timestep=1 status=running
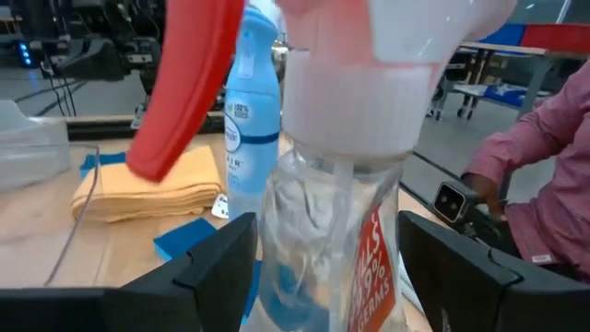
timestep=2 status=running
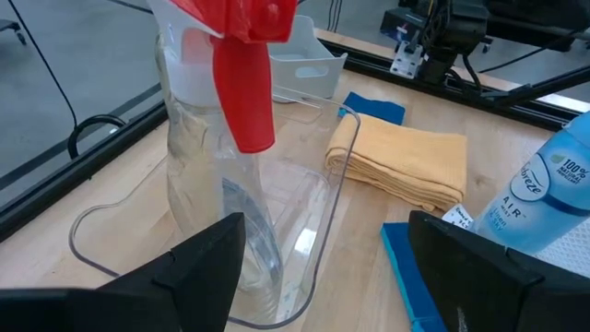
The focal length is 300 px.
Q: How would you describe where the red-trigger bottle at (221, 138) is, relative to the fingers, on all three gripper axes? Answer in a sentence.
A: It needs 4.4 cm to the left, 2.2 cm up and 3.4 cm forward.
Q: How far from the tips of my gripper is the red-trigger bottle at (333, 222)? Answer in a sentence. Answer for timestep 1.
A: It's 2.5 cm.
